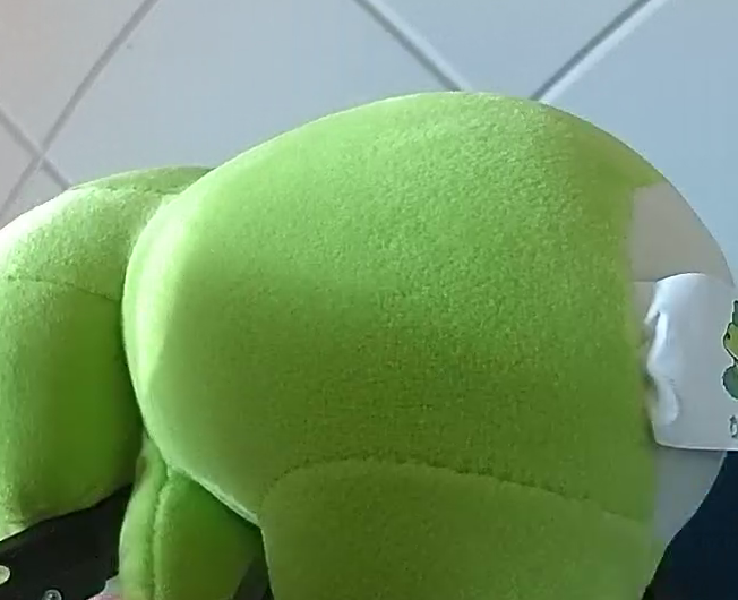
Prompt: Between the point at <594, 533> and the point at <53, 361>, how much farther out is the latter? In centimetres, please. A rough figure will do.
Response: 5

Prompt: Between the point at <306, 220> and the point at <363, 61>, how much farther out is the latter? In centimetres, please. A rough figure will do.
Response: 66

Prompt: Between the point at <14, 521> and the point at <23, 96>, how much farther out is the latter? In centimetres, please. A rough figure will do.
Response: 70

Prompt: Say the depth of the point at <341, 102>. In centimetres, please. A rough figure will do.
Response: 78

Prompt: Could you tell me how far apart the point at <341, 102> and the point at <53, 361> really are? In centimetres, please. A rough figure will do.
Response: 69

